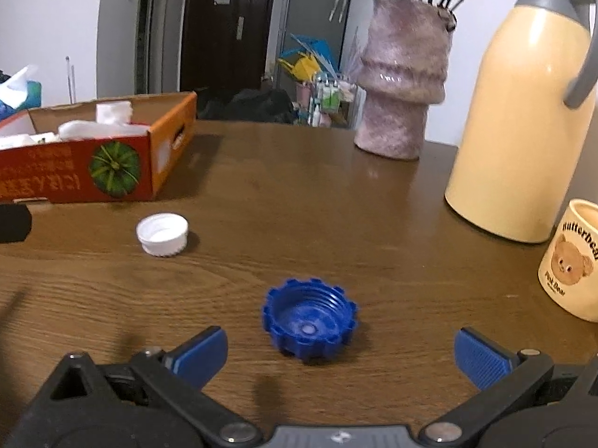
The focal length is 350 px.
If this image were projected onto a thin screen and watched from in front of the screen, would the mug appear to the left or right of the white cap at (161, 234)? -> right
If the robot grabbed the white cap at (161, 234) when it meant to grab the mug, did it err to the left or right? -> left
